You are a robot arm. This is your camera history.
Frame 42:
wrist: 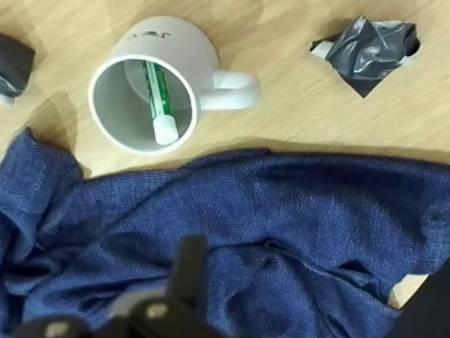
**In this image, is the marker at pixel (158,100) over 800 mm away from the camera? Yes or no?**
no

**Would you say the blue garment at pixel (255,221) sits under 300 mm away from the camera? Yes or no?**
no

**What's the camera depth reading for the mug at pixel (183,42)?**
476 mm

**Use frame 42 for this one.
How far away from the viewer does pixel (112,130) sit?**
476 mm

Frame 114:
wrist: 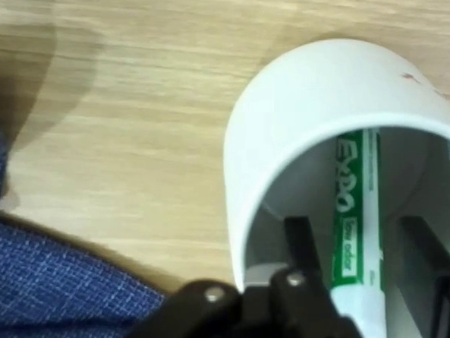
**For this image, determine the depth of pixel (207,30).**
242 mm

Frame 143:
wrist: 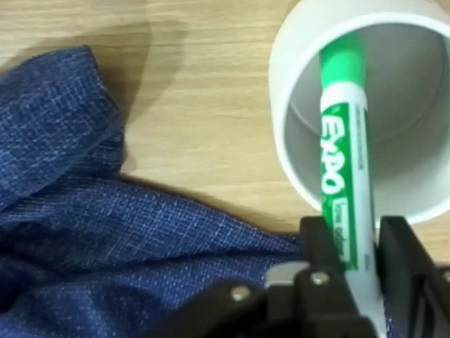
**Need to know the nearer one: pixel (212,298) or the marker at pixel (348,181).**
pixel (212,298)

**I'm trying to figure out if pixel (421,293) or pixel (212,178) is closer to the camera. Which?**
pixel (421,293)

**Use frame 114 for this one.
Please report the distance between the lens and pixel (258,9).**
238 mm

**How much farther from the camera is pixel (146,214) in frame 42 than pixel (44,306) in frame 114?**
321 mm

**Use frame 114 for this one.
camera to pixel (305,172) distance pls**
239 mm

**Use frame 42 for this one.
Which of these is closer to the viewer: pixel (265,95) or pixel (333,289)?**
pixel (265,95)

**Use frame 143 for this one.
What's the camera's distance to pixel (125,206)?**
353 mm

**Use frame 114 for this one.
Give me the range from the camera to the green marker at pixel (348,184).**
197 mm

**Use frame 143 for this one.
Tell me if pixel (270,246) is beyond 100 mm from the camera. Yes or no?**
yes

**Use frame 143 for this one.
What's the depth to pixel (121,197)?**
349 mm

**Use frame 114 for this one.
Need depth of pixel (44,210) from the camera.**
276 mm

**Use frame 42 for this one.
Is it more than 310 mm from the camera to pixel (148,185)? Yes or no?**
yes

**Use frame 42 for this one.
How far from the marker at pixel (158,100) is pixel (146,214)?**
167 mm

